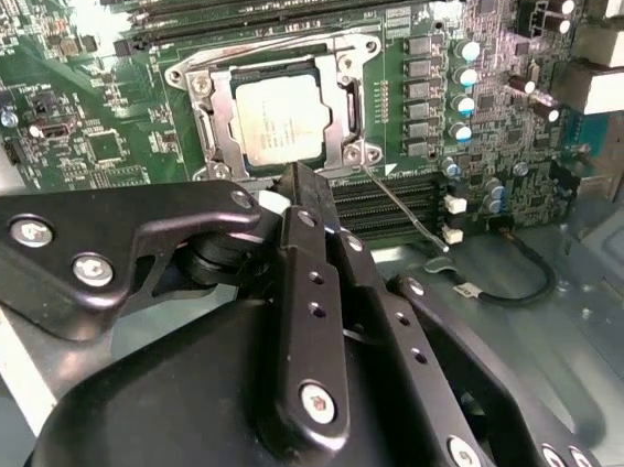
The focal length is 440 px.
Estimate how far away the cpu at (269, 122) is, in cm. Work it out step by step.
True span ≈ 4.8 cm
Edges: (232, 129), (327, 112)
Span in the image = √((327 − 232)² + (129 − 112)²) = 97 px
Depth = focal length × true span ÷ span in the image = 440 × 4.8 ÷ 97 = 21.8 cm
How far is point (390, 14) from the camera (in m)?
0.20
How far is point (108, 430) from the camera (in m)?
0.05
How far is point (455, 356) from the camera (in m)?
0.10
